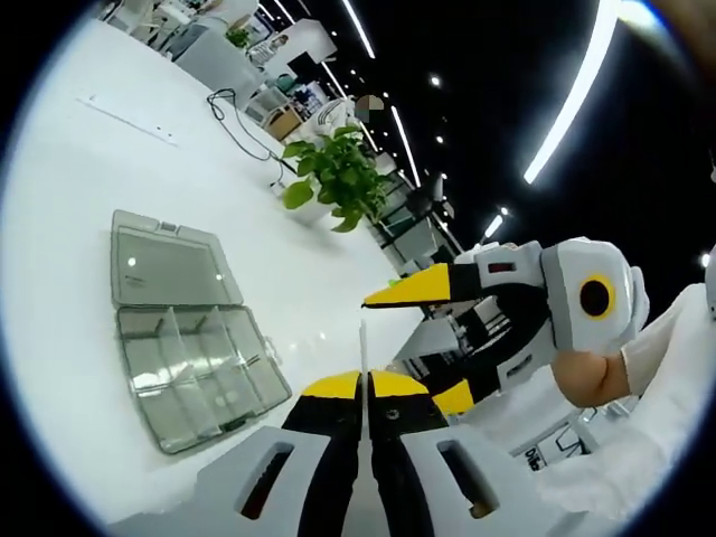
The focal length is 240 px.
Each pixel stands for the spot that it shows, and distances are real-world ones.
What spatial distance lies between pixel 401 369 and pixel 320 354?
8.464ft

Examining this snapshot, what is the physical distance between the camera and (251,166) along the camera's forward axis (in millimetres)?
615

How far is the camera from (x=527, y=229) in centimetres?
350.6

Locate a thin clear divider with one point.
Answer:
[361,340]

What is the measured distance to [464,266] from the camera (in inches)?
4.99

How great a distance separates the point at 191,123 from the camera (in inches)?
15.93

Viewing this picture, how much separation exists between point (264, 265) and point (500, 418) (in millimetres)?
2433

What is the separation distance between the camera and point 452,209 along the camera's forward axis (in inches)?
212.63

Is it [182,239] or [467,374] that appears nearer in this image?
[467,374]

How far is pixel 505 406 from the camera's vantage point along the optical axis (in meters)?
1.769

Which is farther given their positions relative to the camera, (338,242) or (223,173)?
(338,242)

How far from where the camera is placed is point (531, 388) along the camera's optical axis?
1.732m

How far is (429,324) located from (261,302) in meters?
1.291

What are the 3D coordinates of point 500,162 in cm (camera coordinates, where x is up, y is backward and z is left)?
(173.1, -313.6, -228.5)

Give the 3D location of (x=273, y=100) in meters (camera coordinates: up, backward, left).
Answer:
(2.017, -2.169, 1.071)

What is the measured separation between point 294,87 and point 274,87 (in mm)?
1229

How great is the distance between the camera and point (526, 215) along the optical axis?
3.320m

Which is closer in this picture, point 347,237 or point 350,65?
point 347,237
